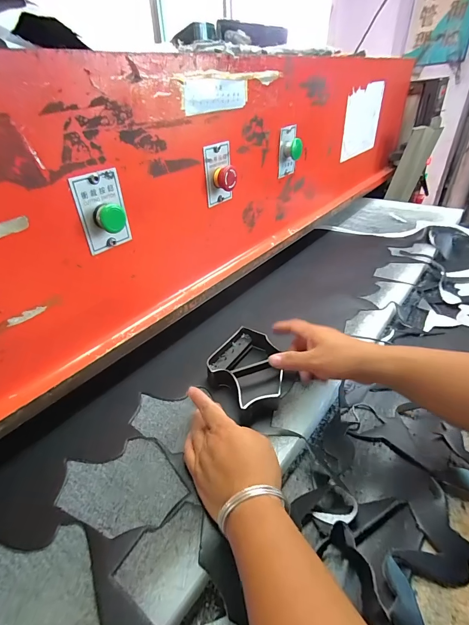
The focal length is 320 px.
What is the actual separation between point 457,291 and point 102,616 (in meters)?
0.768

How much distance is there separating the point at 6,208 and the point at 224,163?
327mm

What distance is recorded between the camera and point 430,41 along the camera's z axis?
158.4cm

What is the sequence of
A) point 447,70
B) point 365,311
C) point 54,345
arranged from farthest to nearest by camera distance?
point 447,70
point 365,311
point 54,345

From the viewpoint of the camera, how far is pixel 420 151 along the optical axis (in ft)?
3.624

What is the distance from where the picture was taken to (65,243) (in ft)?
1.142

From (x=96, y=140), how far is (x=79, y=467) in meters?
0.370

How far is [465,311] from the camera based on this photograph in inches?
24.00

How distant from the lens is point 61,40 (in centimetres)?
33.2

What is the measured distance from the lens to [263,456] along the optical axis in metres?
0.311

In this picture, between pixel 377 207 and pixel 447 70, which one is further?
pixel 447 70

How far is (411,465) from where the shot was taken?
1.304 ft

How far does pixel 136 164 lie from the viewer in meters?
0.386

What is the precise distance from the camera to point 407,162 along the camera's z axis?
1121mm

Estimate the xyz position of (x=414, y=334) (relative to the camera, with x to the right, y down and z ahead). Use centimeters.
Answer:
(31.6, 3.8, 58.5)

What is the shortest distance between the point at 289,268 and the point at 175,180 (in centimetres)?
37.1

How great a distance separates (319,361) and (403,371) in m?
0.086

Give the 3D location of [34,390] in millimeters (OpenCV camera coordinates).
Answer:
(-238, 92, 363)

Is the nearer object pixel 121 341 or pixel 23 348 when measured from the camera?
pixel 23 348

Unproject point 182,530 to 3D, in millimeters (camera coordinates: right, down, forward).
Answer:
(-52, 213, 312)

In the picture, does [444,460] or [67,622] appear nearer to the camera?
[67,622]

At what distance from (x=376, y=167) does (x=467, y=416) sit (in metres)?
1.094

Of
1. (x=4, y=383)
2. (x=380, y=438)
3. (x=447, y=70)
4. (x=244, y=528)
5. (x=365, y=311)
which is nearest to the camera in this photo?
(x=244, y=528)
